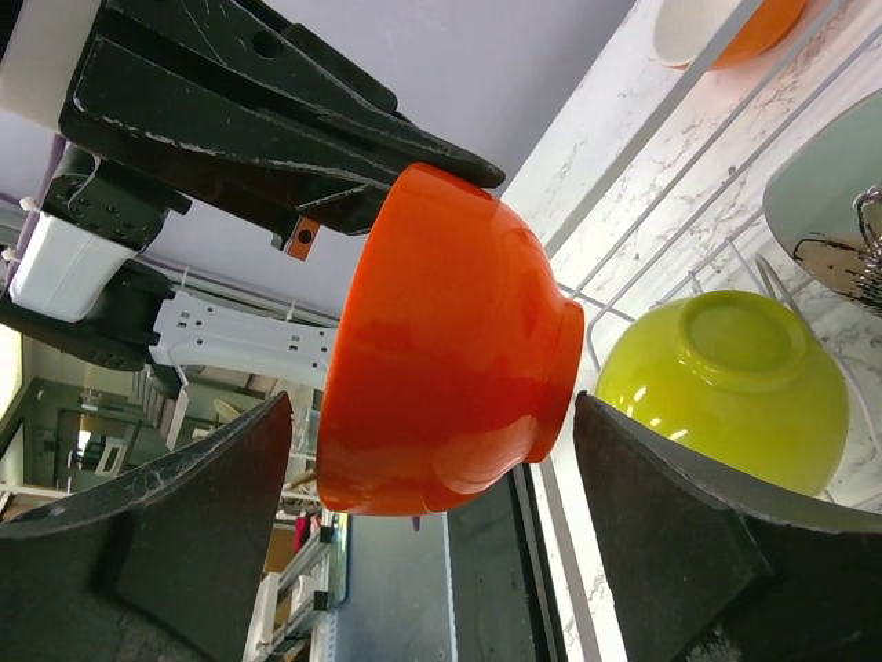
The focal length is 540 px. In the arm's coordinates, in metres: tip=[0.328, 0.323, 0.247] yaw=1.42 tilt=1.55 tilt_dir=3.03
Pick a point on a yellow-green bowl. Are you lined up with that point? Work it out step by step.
Yellow-green bowl: at (721, 371)
Going straight down, the gripper lands at: (878, 537)
Error right in the picture ≈ 0.016 m (measured parallel to the ground, though from here the point appears left of the landing spot)
Error up in the picture ≈ 0.044 m
Picture right, in the arm's axes = (cos(yaw), sin(yaw)) = (cos(1.42), sin(1.42)) = (0.150, 0.989)
Picture up, in the arm's axes = (-sin(yaw), cos(yaw)) = (-0.989, 0.150)
Move = error right * picture right + error up * picture up = 0.016 * (0.150, 0.989) + 0.044 * (-0.989, 0.150) = (-0.041, 0.022) m
New position = tip + move = (0.328, 0.323) + (-0.041, 0.022) = (0.287, 0.345) m
Length of the move = sqrt((-0.041)^2 + 0.022^2) = 0.047 m
Lined up (within 0.02 m)? 0.047 >= 0.02, so no
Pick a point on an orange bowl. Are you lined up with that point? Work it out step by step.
Orange bowl: at (458, 348)
Going straight down, the gripper lands at: (878, 537)
Error right in the picture ≈ 0.029 m (measured parallel to the ground, though from here the point appears left of the landing spot)
Error up in the picture ≈ -0.002 m
Picture right, in the arm's axes = (cos(yaw), sin(yaw)) = (cos(1.42), sin(1.42)) = (0.150, 0.989)
Picture up, in the arm's axes = (-sin(yaw), cos(yaw)) = (-0.989, 0.150)
Move = error right * picture right + error up * picture up = 0.029 * (0.150, 0.989) + (-0.002) * (-0.989, 0.150) = (0.006, 0.028) m
New position = tip + move = (0.328, 0.323) + (0.006, 0.028) = (0.334, 0.351) m
Length of the move = sqrt(0.006^2 + 0.028^2) = 0.029 m
Lined up (within 0.02 m)? 0.029 >= 0.02, so no
